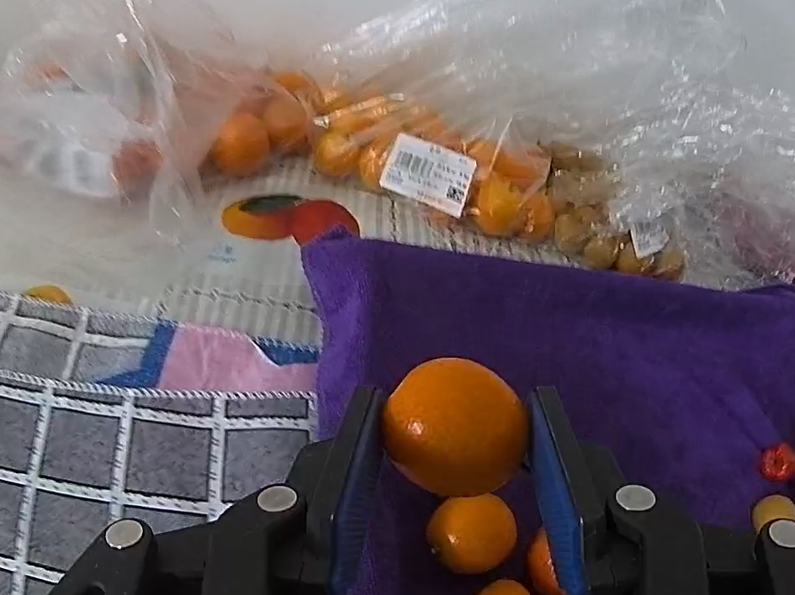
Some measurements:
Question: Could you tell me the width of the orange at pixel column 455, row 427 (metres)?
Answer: 0.032

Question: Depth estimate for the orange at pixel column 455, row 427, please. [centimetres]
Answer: 10.3

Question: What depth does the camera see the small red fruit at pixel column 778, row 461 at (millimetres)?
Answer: 248

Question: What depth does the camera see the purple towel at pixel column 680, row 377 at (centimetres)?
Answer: 29.1

